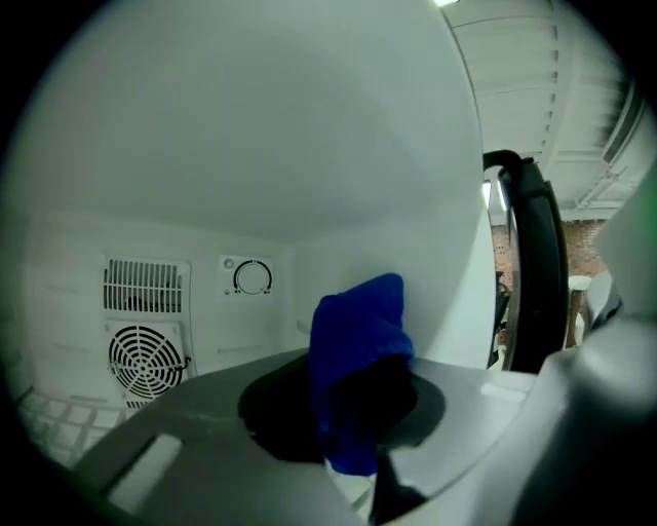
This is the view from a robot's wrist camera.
- Pixel x=443, y=284 vs pixel x=222, y=354: is the first one farther from the camera? Write 1 for yes and 0 for no.
- 0
- Which is the more distant of pixel x=428, y=213 and pixel x=268, y=334? Tell me briefly.
- My answer is pixel x=268, y=334.
- What depth would a depth sensor at the camera report for pixel x=286, y=208? Tell me briefly.
- It's 4.1 in away.
- What's the length of the vector from pixel x=348, y=217 to pixel x=415, y=325? Tell me briefly.
- Straight line: 3.4 in.
- For this image, determine the depth of pixel x=415, y=325. Tell me briefly.
- I'd estimate 3.6 in.
- Length of the straight line joining pixel x=268, y=334 and pixel x=443, y=284? Tell me briefly.
- Around 7.5 in.
- How far does the camera sit from pixel x=348, y=217? Tell me briefly.
- Pixel x=348, y=217 sits about 4.3 in away.
